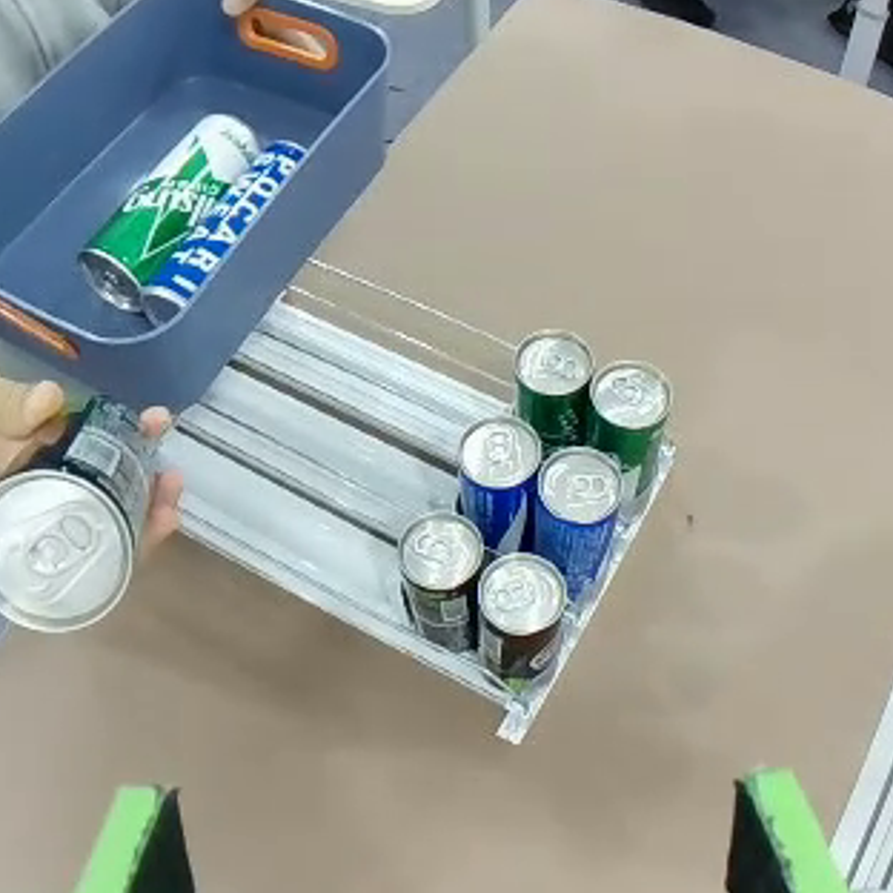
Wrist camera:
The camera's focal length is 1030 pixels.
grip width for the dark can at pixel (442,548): 4.4 cm
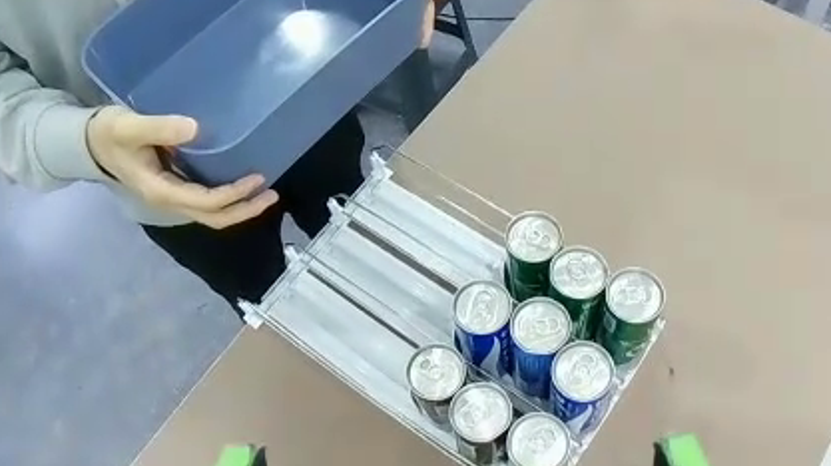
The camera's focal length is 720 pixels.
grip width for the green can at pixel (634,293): 4.6 cm
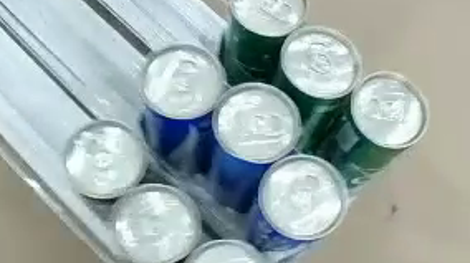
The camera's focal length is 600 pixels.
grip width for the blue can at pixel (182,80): 4.1 cm
